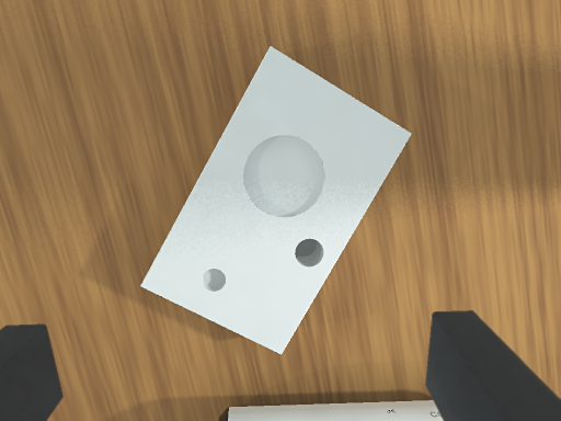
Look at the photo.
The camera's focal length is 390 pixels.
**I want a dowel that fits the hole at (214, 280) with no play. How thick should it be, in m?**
0.01

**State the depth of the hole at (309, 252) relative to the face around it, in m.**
0.02

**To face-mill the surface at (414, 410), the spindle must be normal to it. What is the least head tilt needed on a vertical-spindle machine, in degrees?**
86

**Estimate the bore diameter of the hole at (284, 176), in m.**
0.04

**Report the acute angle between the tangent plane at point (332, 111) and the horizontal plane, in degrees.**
0

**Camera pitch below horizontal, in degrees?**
80

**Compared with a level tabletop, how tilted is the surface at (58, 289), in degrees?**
0

